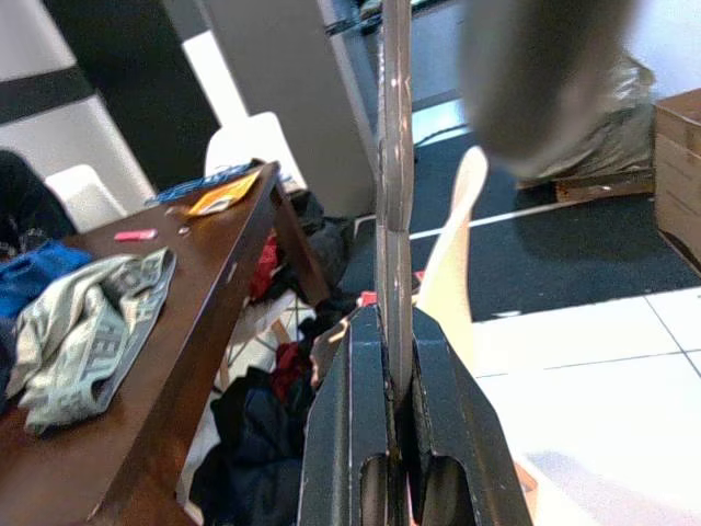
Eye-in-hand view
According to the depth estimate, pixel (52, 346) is 42.8 cm from the camera.
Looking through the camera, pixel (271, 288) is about 106.6 cm away.
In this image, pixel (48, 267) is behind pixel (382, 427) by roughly 56.4 cm.
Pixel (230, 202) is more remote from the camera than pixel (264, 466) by 24.6 cm.
